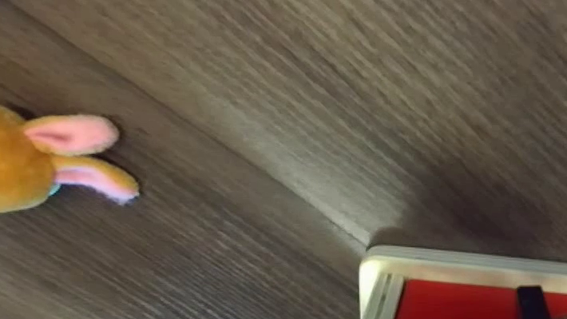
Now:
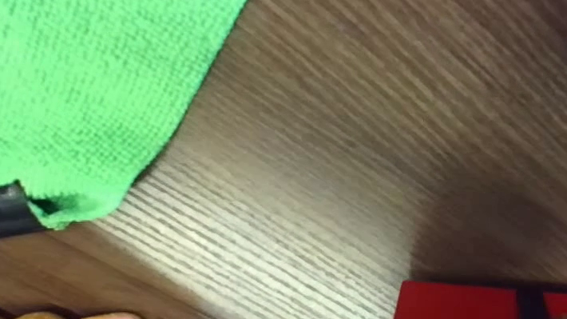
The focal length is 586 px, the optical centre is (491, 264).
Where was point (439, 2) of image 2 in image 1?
out of view
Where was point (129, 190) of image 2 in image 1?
out of view
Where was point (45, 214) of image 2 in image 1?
out of view
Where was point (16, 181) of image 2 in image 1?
out of view
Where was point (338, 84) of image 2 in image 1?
out of view
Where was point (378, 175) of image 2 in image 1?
out of view
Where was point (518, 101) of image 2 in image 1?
out of view
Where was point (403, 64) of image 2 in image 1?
out of view
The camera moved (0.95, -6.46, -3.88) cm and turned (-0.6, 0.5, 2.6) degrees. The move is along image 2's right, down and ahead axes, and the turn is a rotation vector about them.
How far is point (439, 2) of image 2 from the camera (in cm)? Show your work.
Same point in image 1: out of view, so can't triangulate
Depth ≈ 16.6 cm
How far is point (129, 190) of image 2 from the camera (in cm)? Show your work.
Same point in image 1: out of view, so can't triangulate
Depth ≈ 20.5 cm
